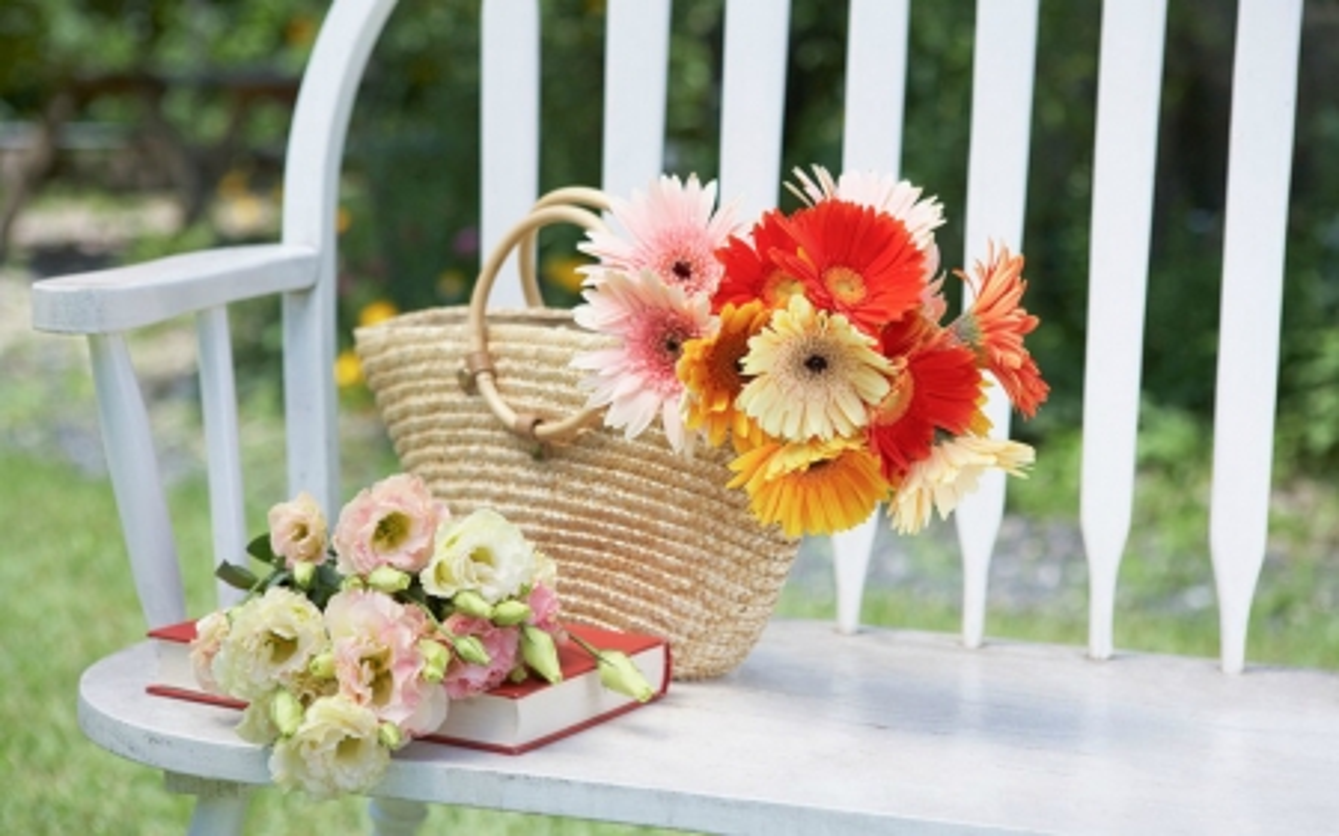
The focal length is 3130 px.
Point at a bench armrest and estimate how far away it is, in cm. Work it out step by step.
Location: (168, 287)
Endpoints: (34, 313), (316, 260)
Span in the image = sqrt((316 - 34)**2 + (313 - 260)**2) = 287 px
Physical span ~ 13.8 cm
Depth = focal length * physical span / span in the image = 3130 * 13.8 / 287 = 150.5 cm
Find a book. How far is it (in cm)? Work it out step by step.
Location: (483, 712)
Endpoints: (150, 688), (662, 694)
Span in the image = sqrt((662 - 150)**2 + (694 - 688)**2) = 512 px
Physical span ~ 22.2 cm
Depth = focal length * physical span / span in the image = 3130 * 22.2 / 512 = 135.7 cm
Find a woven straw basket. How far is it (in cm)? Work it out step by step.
Location: (575, 465)
Endpoints: (403, 316), (754, 638)
Span in the image = sqrt((754 - 403)**2 + (638 - 316)**2) = 476 px
Physical span ~ 22.6 cm
Depth = focal length * physical span / span in the image = 3130 * 22.6 / 476 = 148.6 cm
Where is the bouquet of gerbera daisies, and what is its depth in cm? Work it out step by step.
Location: (807, 346)
Endpoints: (587, 275), (1034, 412)
Span in the image = sqrt((1034 - 587)**2 + (412 - 275)**2) = 468 px
Physical span ~ 20.6 cm
Depth = focal length * physical span / span in the image = 3130 * 20.6 / 468 = 137.8 cm
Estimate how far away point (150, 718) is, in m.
1.387
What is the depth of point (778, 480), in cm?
137.2
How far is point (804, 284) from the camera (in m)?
1.373
